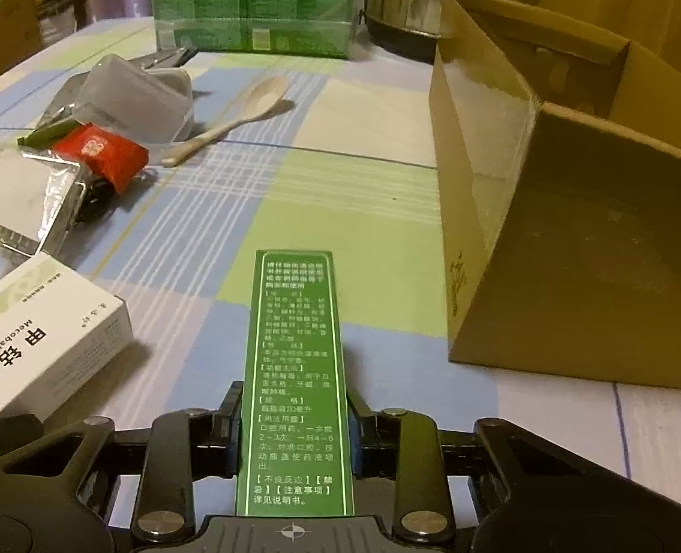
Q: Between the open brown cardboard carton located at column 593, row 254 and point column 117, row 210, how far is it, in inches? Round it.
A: 11 inches
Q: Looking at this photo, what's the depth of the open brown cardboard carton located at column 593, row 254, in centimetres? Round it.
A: 15 centimetres
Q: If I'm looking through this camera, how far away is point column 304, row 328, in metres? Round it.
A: 0.13 metres
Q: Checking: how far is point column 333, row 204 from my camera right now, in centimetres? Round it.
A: 29 centimetres
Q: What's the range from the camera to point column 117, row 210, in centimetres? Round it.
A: 27 centimetres
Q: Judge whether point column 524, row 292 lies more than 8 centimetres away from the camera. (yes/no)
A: yes
